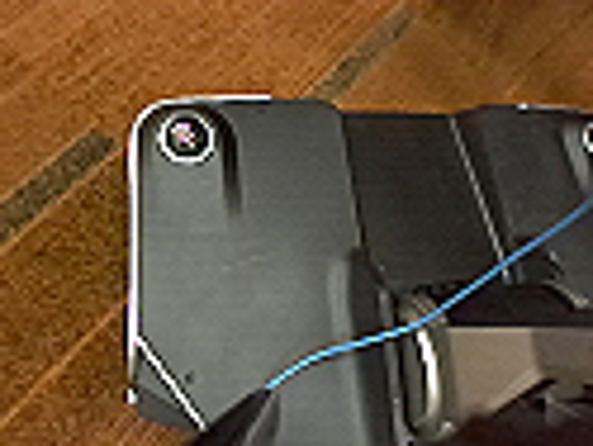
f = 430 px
(1) What depth does the camera see the spot at pixel (434, 234) at? Roughly is fine.
Solution: 51 cm
(2) Give a pixel on the wooden floor, and its distance along the optical axis in cm. It may not be in the frame, in which case answer 'skip'.
Solution: (35, 106), 73 cm
(3) The spot at pixel (514, 268) — depth? Roughly is fine.
Solution: 49 cm
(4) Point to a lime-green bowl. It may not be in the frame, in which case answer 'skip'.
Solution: skip
